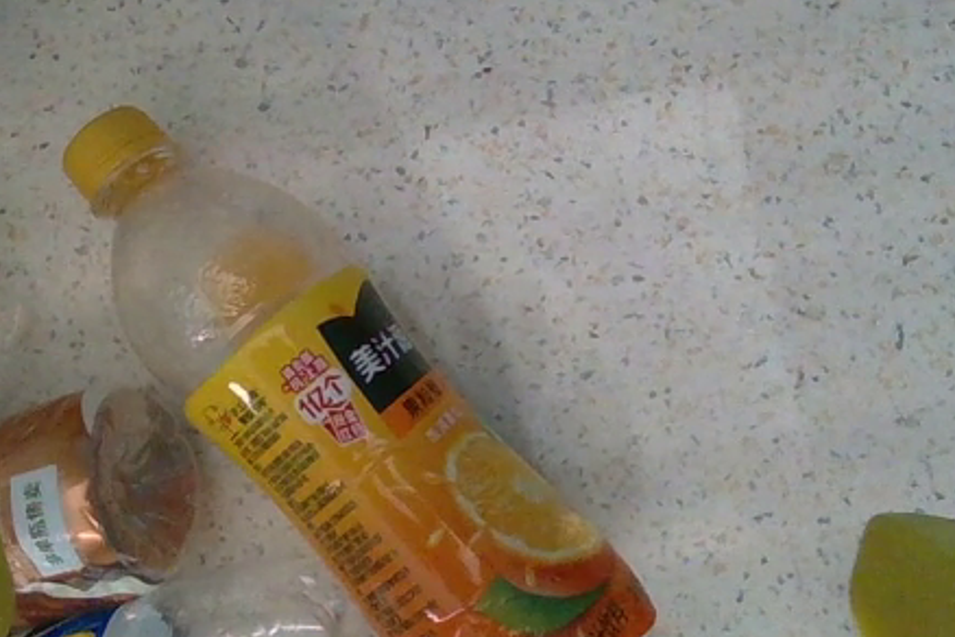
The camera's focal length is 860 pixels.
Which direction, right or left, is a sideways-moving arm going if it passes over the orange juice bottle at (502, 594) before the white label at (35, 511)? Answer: Left
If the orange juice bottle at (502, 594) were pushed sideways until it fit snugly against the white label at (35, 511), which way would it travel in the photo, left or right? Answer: Left
